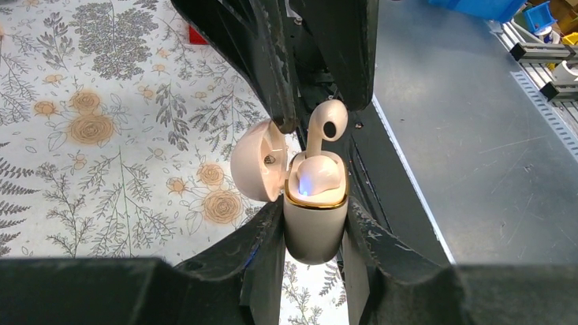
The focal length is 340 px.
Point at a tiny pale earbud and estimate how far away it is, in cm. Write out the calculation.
Location: (318, 173)
Endpoints: (298, 177), (339, 172)
Span in pixels = √((339 − 298)² + (177 − 172)²) = 41 px
True span ≈ 1.4 cm
Depth = focal length × true span ÷ span in pixels = 340 × 1.4 ÷ 41 = 11.6 cm
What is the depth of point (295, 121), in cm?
12.8
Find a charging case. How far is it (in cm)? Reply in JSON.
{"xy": [315, 213], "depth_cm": 10.9}
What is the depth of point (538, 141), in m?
0.576
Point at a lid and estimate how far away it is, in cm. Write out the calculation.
Location: (259, 150)
Endpoints: (259, 123), (259, 200)
Span in pixels = 200 − 123 = 77 px
True span ≈ 2.8 cm
Depth = focal length × true span ÷ span in pixels = 340 × 2.8 ÷ 77 = 12.4 cm
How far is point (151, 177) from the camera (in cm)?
36.4
